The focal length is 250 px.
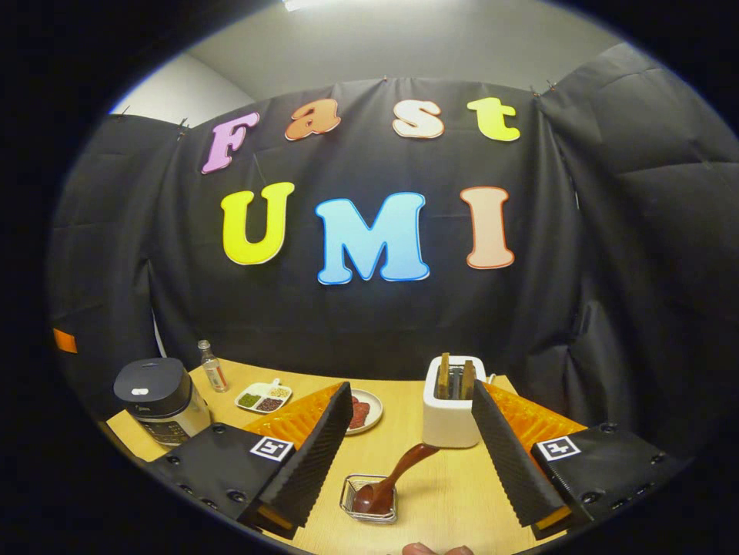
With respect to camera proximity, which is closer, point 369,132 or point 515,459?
point 515,459

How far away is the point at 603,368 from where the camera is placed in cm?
44.8

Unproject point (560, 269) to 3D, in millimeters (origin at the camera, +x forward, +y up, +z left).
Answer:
(649, 36, -635)

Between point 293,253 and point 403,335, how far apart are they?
1.552 ft

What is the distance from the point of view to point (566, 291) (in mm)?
639

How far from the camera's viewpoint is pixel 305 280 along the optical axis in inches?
31.51

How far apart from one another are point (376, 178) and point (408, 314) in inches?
20.16

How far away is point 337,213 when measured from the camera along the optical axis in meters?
0.770

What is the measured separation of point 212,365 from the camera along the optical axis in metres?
0.620

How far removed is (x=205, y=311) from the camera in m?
0.874

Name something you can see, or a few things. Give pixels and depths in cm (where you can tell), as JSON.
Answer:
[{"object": "spoon", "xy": [396, 473]}, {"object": "dish", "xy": [362, 412], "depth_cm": 52.8}, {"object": "holder", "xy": [451, 408], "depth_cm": 34.9}, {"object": "cooker", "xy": [158, 397]}]

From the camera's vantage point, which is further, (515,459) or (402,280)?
(402,280)

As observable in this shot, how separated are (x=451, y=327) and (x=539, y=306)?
321mm

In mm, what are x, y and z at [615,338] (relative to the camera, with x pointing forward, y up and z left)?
(445, -212, -739)

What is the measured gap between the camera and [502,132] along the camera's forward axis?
682 mm

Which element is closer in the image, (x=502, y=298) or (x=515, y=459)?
(x=515, y=459)

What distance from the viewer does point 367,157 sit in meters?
0.746

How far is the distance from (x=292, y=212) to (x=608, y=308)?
1.112 meters
